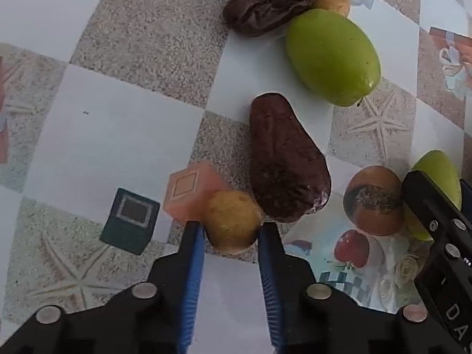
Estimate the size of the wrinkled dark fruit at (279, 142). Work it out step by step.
Physical size ≈ 5.4 cm
Edge pixels: (266, 94), (300, 217)
Apparent size = √((300 − 266)² + (217 − 94)²) = 128 px
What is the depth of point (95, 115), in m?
0.13
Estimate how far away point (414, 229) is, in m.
0.16
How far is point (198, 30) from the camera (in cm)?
14.7
